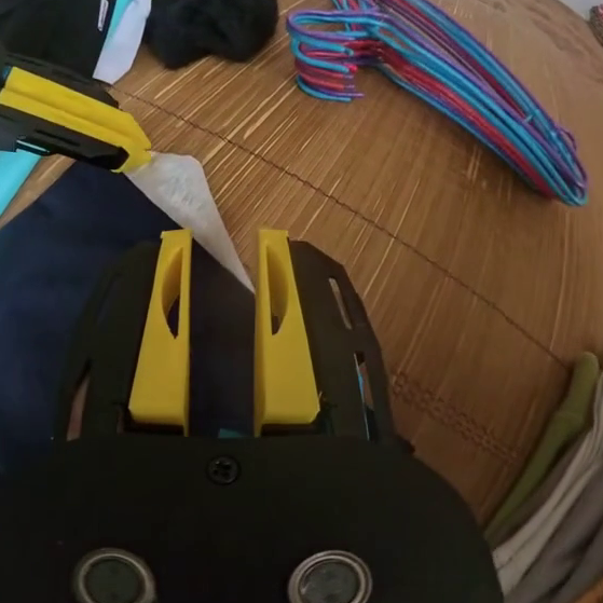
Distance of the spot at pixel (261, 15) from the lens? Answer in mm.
Around 276 millimeters.
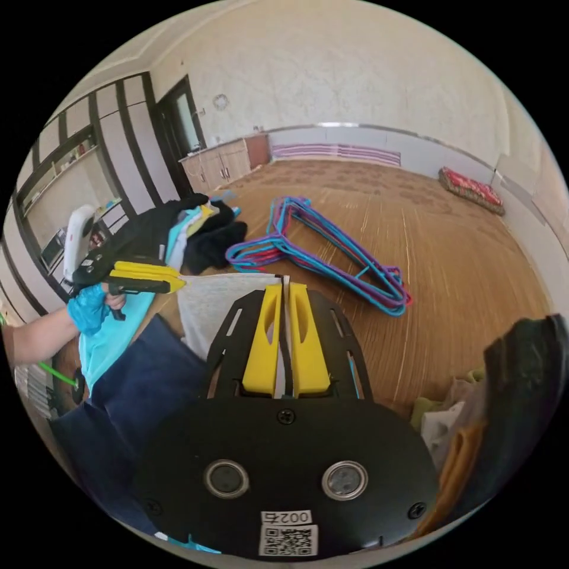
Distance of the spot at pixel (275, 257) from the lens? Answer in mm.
Around 416 millimeters.
